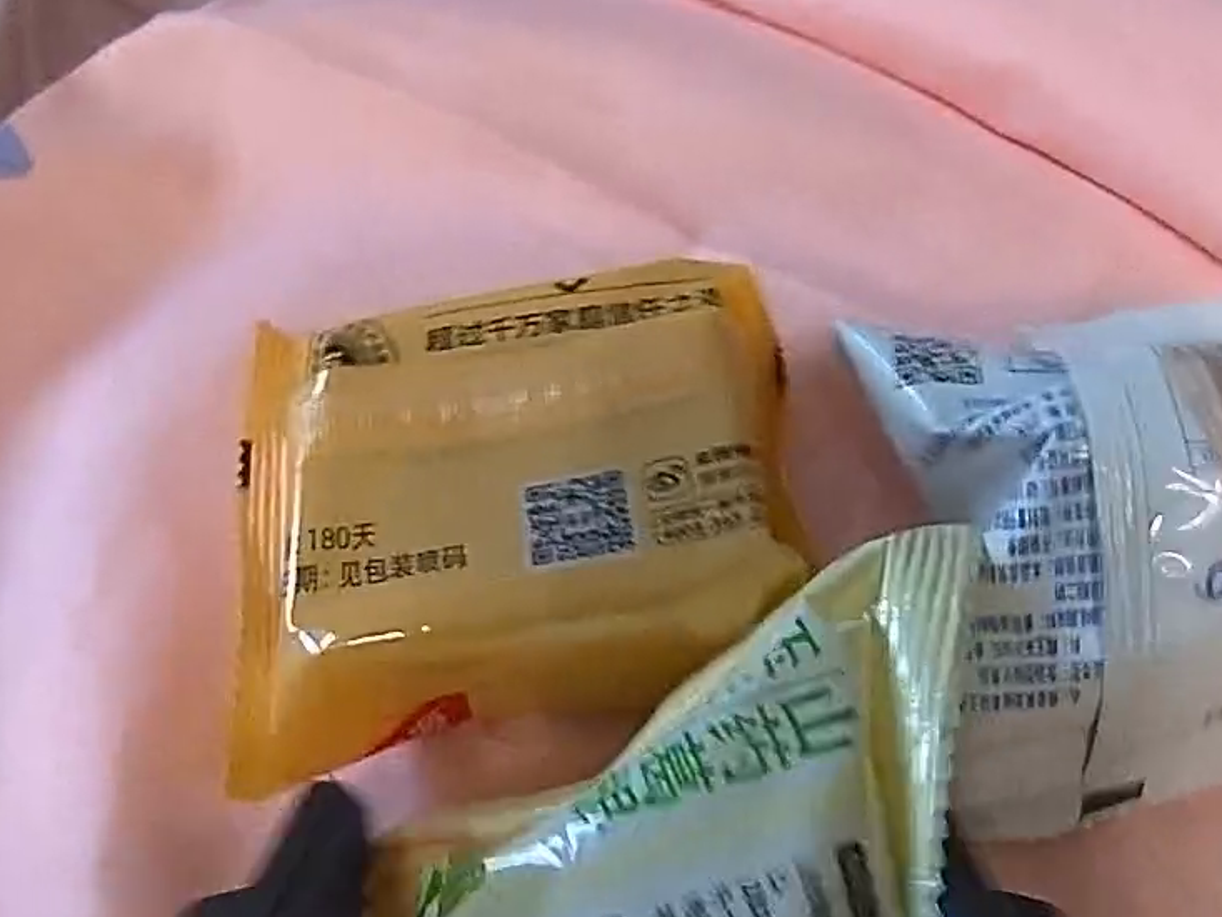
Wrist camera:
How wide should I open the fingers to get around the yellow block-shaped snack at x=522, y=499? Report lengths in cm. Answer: Maybe 7.4 cm.
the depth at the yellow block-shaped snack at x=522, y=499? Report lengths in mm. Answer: The depth is 136 mm.
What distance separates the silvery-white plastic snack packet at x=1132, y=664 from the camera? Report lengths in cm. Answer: The silvery-white plastic snack packet at x=1132, y=664 sits about 11.3 cm away.
